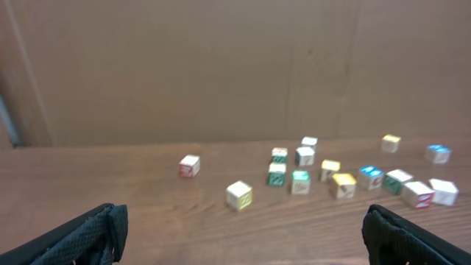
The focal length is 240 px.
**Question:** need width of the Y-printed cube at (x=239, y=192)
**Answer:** 42 millimetres

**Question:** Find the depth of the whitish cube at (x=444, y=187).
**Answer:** 398 millimetres

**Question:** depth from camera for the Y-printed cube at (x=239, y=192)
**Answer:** 391 millimetres

